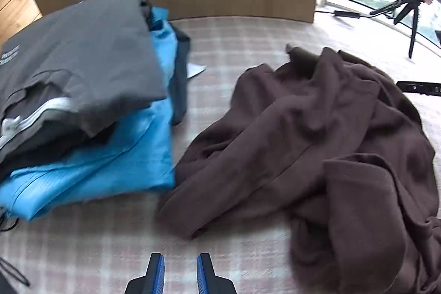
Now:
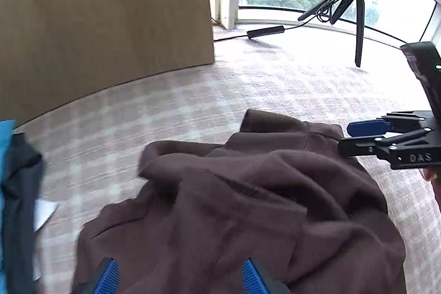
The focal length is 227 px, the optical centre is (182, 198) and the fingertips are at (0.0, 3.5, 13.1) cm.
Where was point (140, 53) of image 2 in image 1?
out of view
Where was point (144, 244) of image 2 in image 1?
[288, 88]
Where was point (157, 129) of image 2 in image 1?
[280, 46]
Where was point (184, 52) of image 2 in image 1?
[294, 8]
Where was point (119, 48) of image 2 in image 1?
out of view
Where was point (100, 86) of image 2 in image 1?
[232, 12]
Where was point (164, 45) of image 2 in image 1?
out of view
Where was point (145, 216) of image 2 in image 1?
[283, 81]
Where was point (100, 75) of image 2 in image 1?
[235, 4]
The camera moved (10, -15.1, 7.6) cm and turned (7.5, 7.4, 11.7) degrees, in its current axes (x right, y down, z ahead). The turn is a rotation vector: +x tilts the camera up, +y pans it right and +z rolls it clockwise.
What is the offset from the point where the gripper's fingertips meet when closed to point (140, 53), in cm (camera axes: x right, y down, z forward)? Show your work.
In image 1: out of view, so can't triangulate
Estimated depth ≈ 24.8 cm
Right of the camera ≈ -5.5 cm
Down from the camera ≈ -18.8 cm
Offset = (right, down, depth) - fingertips = (-5.5, -18.8, 24.8) - (0.0, 3.5, 13.1) = (-5.5, -22.3, 11.7) cm
Between the fingers? no
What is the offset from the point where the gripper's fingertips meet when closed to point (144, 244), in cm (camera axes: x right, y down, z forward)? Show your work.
In image 1: (288, 88)
Lens distortion: too large to triangulate
Estimated depth ≈ 18.6 cm
Right of the camera = (x - centre x) · depth / focal length = (144 - 182) · 18.6 / 227 = -3.1 cm
Down from the camera = (y - centre y) · depth / focal length = (244 - 198) · 18.6 / 227 = 3.8 cm
Offset = (right, down, depth) - fingertips = (-3.1, 3.8, 18.6) - (0.0, 3.5, 13.1) = (-3.1, 0.3, 5.5) cm
Between the fingers? no
